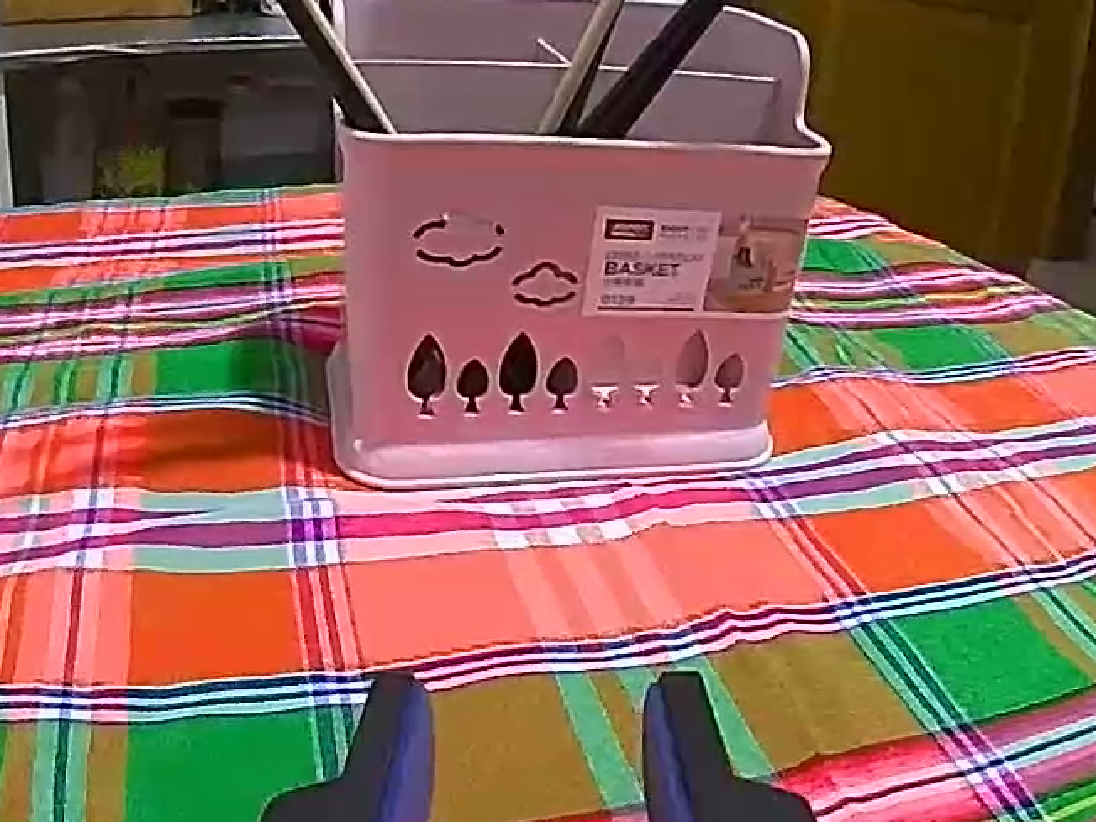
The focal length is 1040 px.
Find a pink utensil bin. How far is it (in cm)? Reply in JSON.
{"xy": [543, 303], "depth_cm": 30.3}
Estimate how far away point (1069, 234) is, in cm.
317.0
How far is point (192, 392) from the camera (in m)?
0.344
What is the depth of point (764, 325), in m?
0.325
